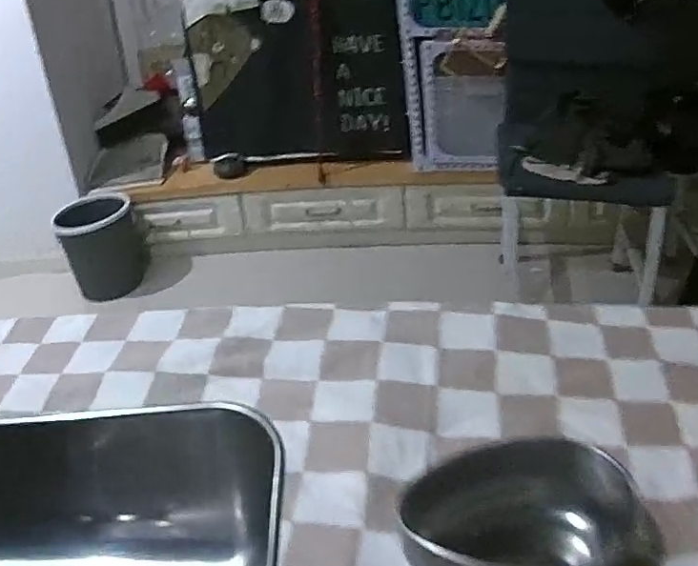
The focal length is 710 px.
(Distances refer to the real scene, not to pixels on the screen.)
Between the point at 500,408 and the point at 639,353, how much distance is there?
0.396ft

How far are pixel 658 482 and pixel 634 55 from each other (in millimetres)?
1510

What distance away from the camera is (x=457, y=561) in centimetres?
28.4

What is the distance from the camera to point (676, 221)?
1.55 metres

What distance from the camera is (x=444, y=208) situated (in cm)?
202.2

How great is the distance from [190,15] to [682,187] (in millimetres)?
1357

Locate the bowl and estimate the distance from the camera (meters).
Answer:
[527,532], 0.342 meters

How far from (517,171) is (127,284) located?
3.773ft

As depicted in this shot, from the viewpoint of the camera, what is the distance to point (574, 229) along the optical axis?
1981mm

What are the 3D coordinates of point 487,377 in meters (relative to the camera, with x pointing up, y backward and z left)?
(-0.060, -0.460, -0.092)

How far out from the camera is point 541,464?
0.34 metres

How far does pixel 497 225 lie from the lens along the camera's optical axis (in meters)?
2.04

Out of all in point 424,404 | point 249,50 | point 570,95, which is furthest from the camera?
point 249,50

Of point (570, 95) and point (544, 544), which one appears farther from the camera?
point (570, 95)

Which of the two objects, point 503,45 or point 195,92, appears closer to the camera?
point 503,45

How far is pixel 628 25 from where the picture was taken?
5.199 feet

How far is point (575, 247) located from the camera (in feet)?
6.59

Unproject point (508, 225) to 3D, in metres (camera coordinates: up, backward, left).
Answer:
(0.157, -1.800, -0.409)
